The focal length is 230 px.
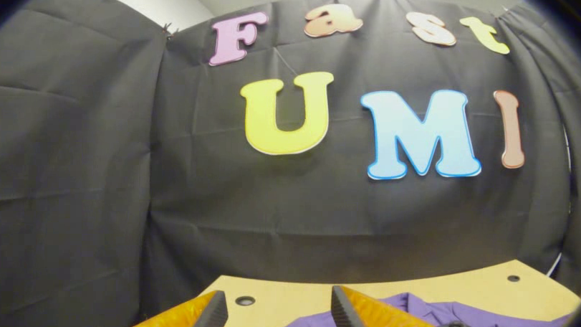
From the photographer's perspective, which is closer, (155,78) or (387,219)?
(387,219)

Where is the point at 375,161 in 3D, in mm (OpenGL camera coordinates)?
(275, 11, -704)

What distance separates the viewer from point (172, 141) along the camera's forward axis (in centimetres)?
99.9

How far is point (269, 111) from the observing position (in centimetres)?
87.2

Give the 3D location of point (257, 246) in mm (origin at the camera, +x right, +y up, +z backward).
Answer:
(-117, -338, -771)

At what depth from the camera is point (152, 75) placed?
1104 millimetres

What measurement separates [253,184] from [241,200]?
0.274 feet

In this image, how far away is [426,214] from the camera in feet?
2.053

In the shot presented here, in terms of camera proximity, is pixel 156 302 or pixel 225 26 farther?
pixel 225 26

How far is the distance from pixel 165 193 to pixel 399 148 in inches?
39.23

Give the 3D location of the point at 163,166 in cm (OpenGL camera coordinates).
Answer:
(-61.3, -0.4, -99.2)

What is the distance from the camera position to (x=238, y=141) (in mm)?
887

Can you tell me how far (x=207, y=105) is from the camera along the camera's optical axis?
3.226 feet

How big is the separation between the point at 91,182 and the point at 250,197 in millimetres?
683

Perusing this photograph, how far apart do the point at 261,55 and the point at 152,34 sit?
84.3cm

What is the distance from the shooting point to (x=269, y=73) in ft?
3.051

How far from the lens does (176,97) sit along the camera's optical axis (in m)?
1.049

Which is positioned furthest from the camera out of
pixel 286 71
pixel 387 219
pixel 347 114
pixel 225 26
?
pixel 225 26

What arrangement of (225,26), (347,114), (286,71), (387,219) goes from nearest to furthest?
(387,219) → (347,114) → (286,71) → (225,26)

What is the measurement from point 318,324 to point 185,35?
1.734 meters

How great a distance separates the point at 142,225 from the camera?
921 millimetres

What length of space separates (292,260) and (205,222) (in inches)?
15.53
